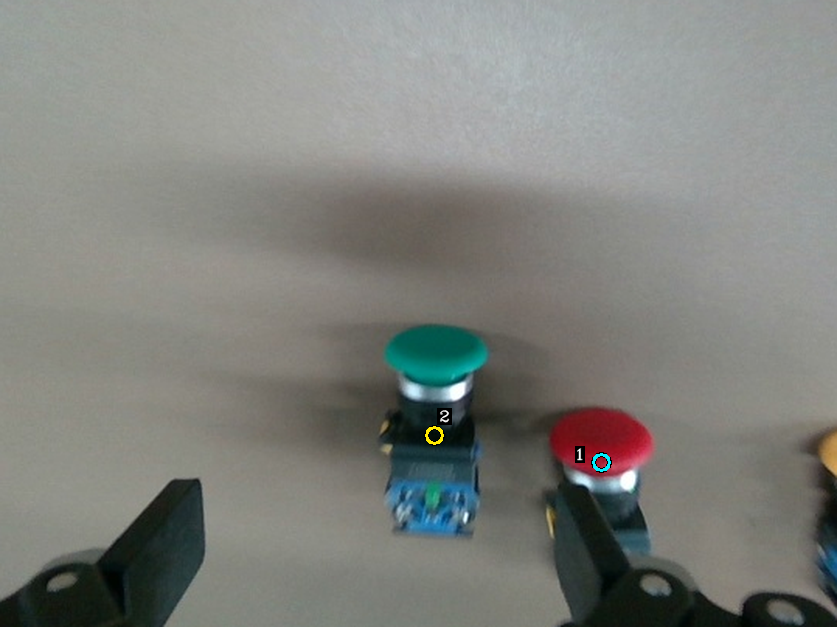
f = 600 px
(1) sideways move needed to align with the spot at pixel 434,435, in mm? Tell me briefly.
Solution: It's 15 millimetres right.
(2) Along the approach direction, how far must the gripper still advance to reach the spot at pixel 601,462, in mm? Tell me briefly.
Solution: I'd say 57 millimetres.
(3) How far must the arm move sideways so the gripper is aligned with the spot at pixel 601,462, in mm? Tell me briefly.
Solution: It comes to 77 millimetres right.
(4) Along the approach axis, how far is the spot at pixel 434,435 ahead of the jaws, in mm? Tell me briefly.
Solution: That'd be 65 millimetres.
